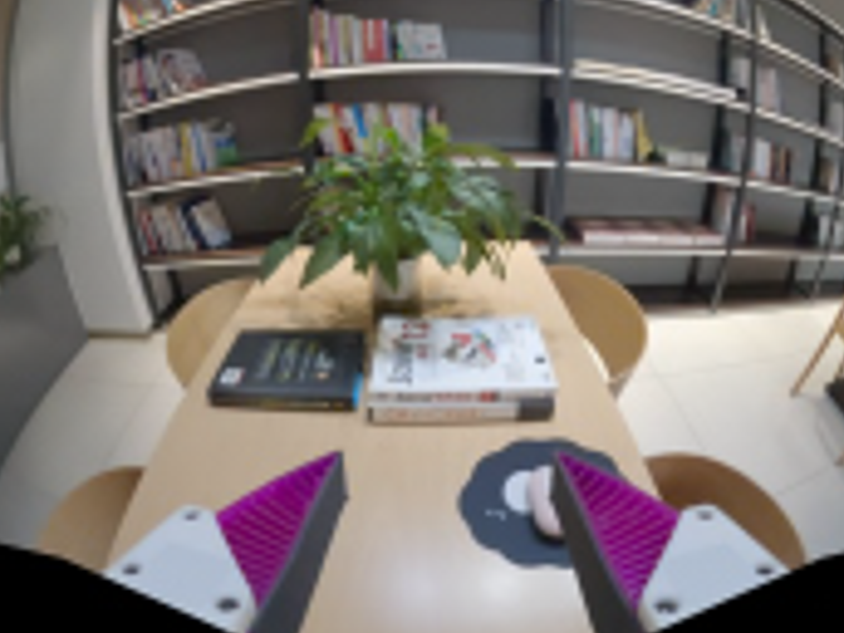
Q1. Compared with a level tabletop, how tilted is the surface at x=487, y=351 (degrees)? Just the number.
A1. 2

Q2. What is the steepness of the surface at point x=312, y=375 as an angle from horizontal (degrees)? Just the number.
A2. 1

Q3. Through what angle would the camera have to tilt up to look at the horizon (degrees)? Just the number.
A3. 32

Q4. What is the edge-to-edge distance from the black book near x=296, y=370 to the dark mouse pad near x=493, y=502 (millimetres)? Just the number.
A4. 205

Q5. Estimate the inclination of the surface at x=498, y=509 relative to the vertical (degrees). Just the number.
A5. 89

